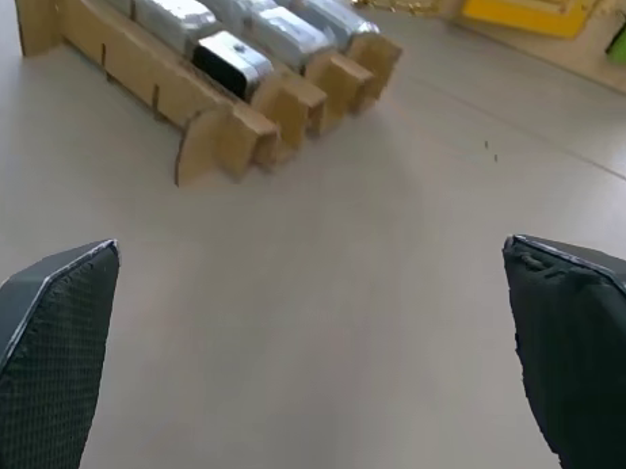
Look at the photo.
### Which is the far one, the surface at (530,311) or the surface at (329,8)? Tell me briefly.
The surface at (329,8) is further.

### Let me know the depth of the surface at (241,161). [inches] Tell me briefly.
It's 10.9 in away.

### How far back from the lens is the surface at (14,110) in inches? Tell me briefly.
Around 10.9 in.

